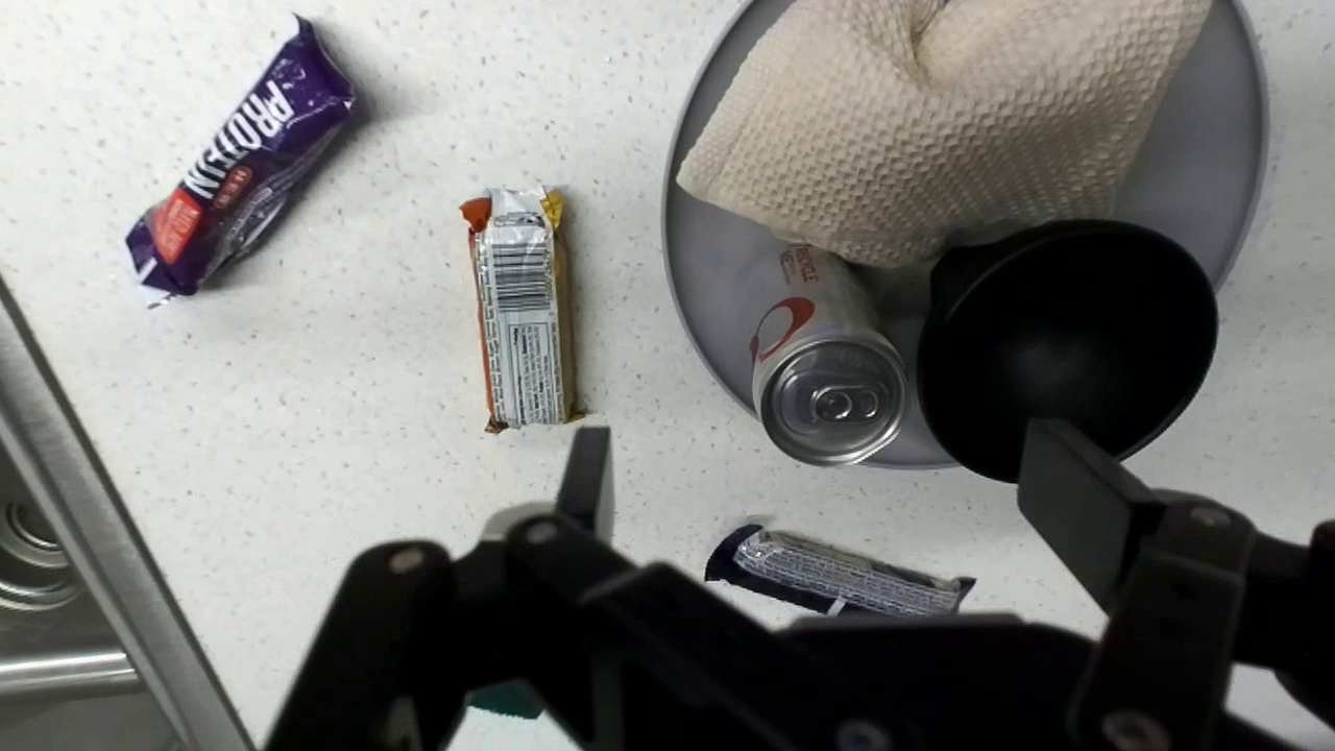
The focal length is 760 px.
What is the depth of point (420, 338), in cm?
38.0
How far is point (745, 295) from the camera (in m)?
0.367
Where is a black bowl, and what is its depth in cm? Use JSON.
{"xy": [1074, 335], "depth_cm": 35.2}
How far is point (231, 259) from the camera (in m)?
0.360
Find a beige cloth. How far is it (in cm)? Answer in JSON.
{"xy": [940, 125], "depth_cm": 27.4}
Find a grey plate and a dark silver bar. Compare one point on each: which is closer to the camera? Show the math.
Grey plate: at (709, 260), depth ≈ 35.9 cm
Dark silver bar: at (849, 571), depth ≈ 43.3 cm
Depths: 35.9 < 43.3
Answer: grey plate
